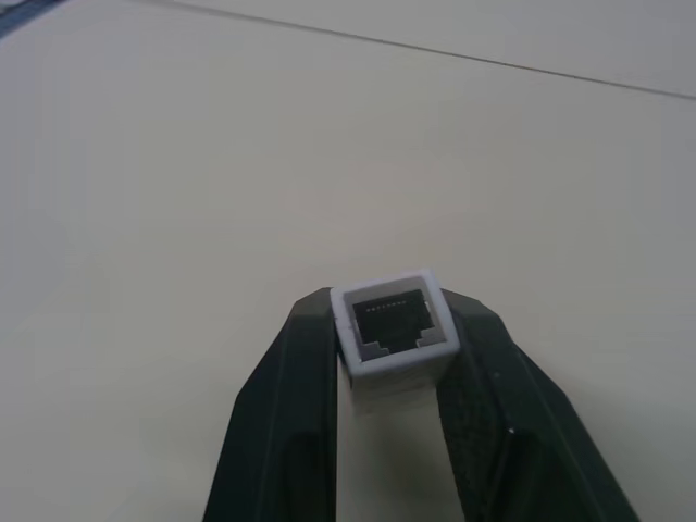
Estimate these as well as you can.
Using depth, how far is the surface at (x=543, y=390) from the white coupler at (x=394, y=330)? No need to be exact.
about 3 centimetres
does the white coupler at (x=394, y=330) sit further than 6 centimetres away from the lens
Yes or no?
yes
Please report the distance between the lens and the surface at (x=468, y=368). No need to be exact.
about 7 centimetres
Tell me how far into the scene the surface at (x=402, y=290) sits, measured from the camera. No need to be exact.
about 8 centimetres
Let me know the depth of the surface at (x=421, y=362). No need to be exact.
about 7 centimetres
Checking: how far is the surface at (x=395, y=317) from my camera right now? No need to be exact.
about 8 centimetres
